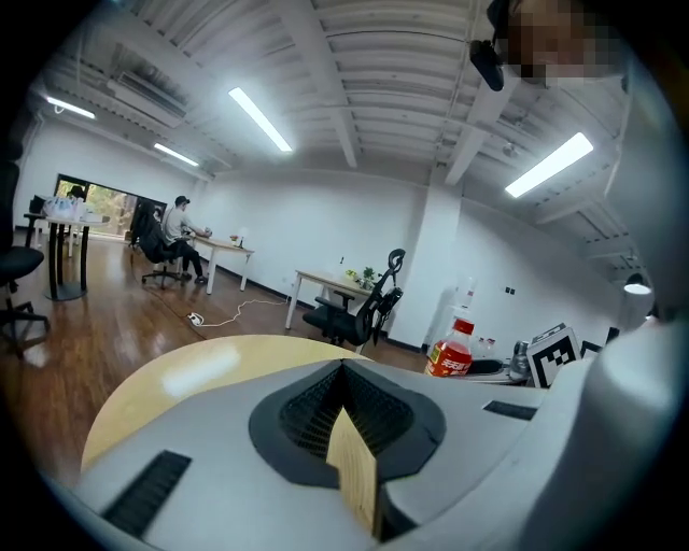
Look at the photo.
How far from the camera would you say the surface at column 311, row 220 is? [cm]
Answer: 270
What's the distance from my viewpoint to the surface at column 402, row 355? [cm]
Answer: 204
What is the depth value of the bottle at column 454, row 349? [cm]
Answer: 21
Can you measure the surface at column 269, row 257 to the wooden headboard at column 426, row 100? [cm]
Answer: not in this picture
